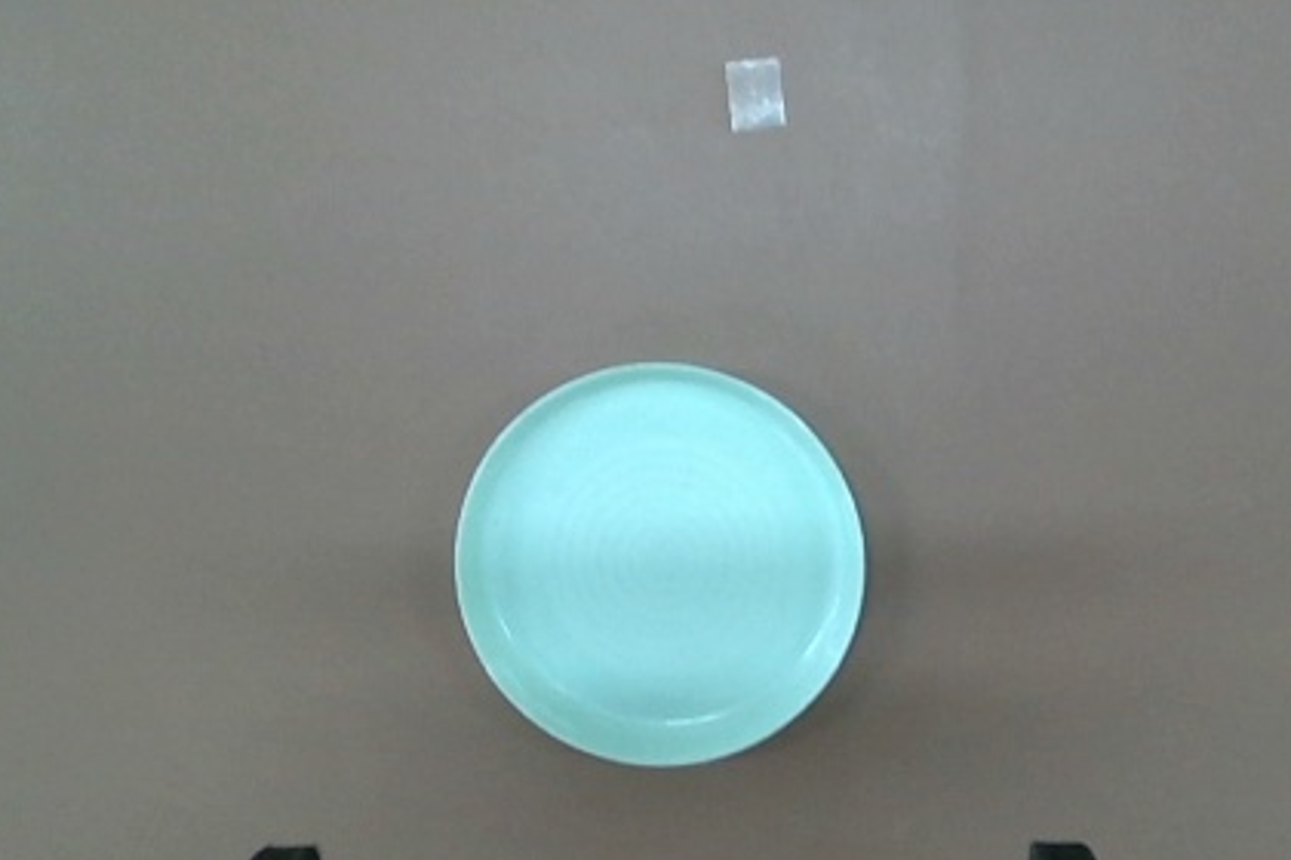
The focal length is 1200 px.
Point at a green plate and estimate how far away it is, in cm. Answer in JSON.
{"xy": [659, 529], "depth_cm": 55.2}
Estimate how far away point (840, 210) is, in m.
0.535
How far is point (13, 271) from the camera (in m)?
0.545
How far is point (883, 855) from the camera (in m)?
0.572
